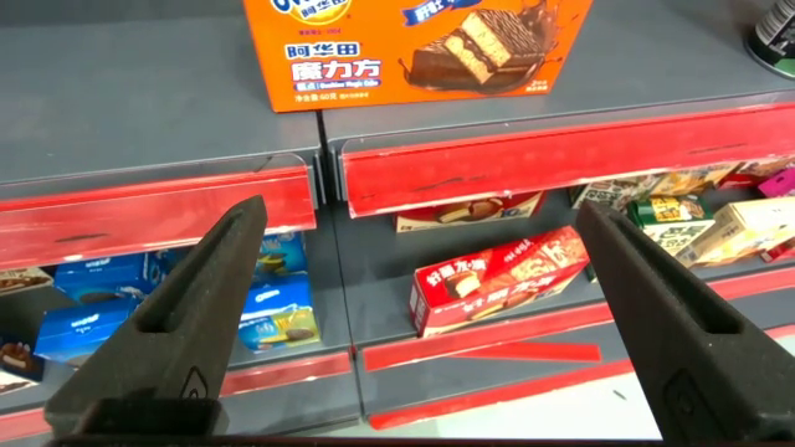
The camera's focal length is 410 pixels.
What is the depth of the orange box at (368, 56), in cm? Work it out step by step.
Actual size ≈ 18.5 cm
Edge pixels: (257, 56), (567, 56)
Size in the image = 567 − 257 = 310 px
Depth = focal length × actual size / size in the image = 410 × 18.5 / 310 = 24.5 cm
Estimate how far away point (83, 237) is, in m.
0.230
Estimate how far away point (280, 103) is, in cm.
25.0
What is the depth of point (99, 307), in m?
0.478
